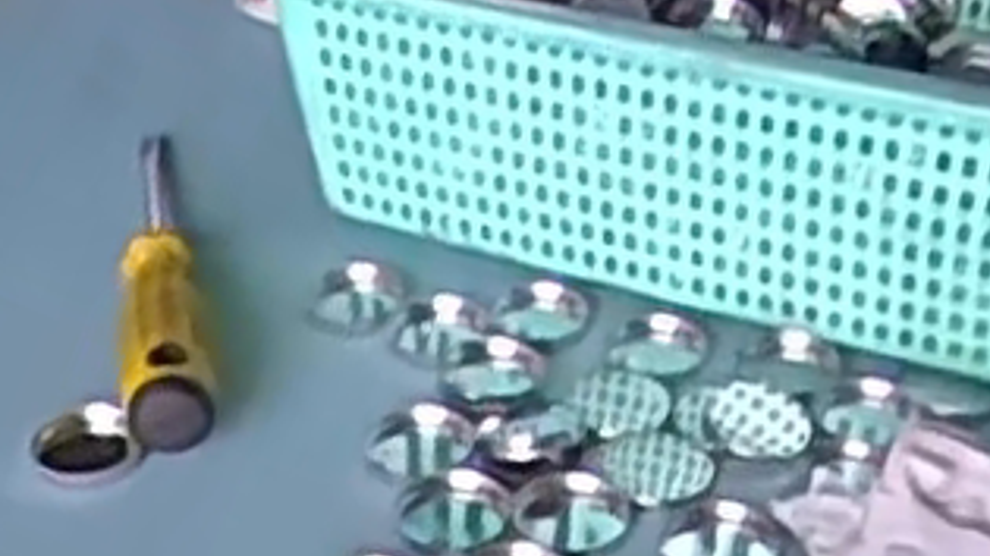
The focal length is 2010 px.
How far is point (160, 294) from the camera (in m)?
0.667
